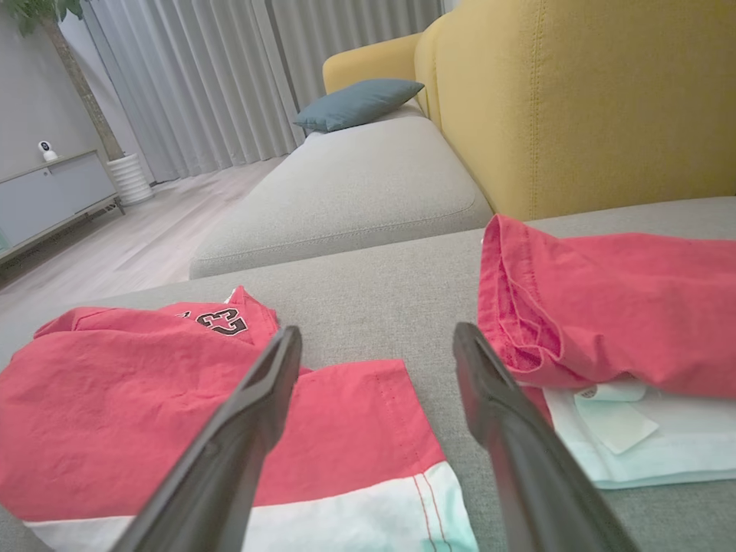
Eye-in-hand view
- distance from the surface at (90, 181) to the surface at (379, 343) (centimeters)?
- Around 324.4 centimeters.
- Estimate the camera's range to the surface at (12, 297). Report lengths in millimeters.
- It's about 1822 millimeters away.
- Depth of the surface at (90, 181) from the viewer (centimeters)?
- The camera is 272.5 centimeters from the surface at (90, 181).
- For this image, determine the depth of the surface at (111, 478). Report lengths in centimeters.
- That's 16.9 centimeters.
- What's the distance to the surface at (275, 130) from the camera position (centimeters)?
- 370.1 centimeters from the camera.
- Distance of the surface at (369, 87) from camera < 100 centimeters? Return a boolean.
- False
